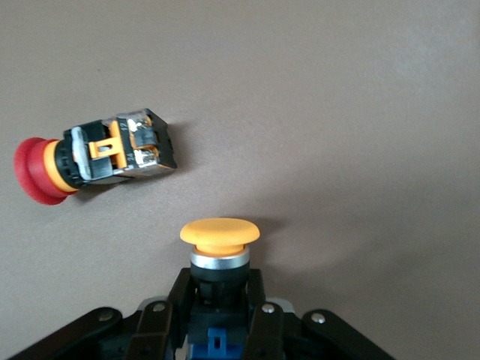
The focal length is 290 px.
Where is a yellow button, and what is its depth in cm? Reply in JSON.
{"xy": [217, 236], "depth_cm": 13.6}
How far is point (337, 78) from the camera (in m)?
0.174
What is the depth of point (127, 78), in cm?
18.5
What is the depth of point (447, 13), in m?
0.170
